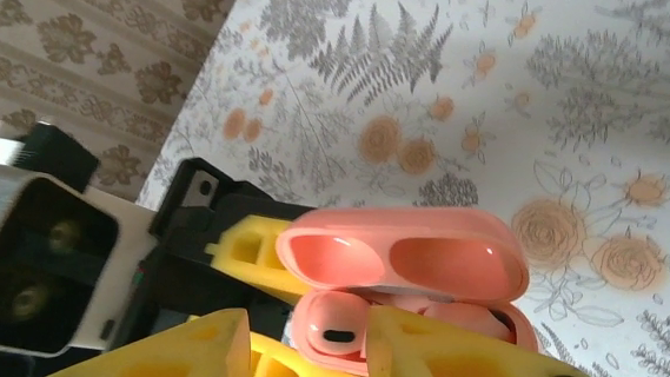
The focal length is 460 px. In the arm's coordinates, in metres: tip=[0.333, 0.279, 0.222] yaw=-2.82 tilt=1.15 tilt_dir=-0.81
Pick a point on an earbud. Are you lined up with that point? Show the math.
Earbud: at (337, 315)
Spot straight below the gripper: (360, 337)
Gap right in the picture ≈ -0.005 m
Gap up in the picture ≈ 0.005 m
Picture right, in the arm's axes = (cos(yaw), sin(yaw)) = (cos(-2.82), sin(-2.82)) = (-0.949, -0.316)
Picture up, in the arm's axes = (-sin(yaw), cos(yaw)) = (0.316, -0.949)
Move = gap right · picture right + gap up · picture up = -0.005 · (-0.949, -0.316) + 0.005 · (0.316, -0.949) = (0.006, -0.003) m
Target = tip + move = (0.333, 0.279) + (0.006, -0.003) = (0.339, 0.276) m
Length of the move = √(0.006² + (-0.003)²) = 0.007 m
Lined up (within 0.02 m)? 0.007 < 0.02, so yes
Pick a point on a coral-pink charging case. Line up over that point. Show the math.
Coral-pink charging case: at (433, 253)
Spot straight below the gripper: (360, 337)
Gap right in the picture ≈ 0.020 m
Gap up in the picture ≈ 0.015 m
Picture right, in the arm's axes = (cos(yaw), sin(yaw)) = (cos(-2.82), sin(-2.82)) = (-0.949, -0.316)
Picture up, in the arm's axes = (-sin(yaw), cos(yaw)) = (0.316, -0.949)
Move = gap right · picture right + gap up · picture up = 0.020 · (-0.949, -0.316) + 0.015 · (0.316, -0.949) = (-0.014, -0.021) m
Target = tip + move = (0.333, 0.279) + (-0.014, -0.021) = (0.319, 0.258) m
Length of the move = √((-0.014)² + (-0.021)²) = 0.025 m
Lined up already (within 0.02 m)? 0.025 ≥ 0.02, so no
